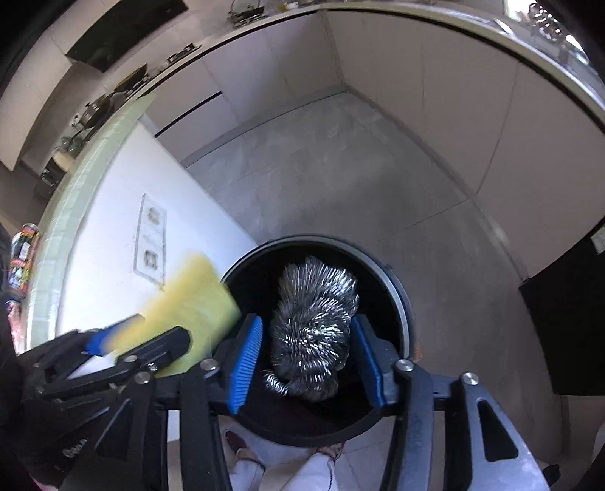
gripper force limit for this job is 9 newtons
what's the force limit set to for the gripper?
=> 9 newtons
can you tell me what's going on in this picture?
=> a gripper with blue pads is holding a shiny metal scrubber over a round black bin in a kitchen, with a blurry yellow item held off to the left.
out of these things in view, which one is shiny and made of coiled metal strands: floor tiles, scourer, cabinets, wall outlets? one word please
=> scourer
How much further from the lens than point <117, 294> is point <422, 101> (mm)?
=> roughly 545 millimetres
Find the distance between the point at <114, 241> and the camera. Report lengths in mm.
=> roughly 275 millimetres
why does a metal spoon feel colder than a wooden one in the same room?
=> metal conducts heat away from your hand faster than wood does.
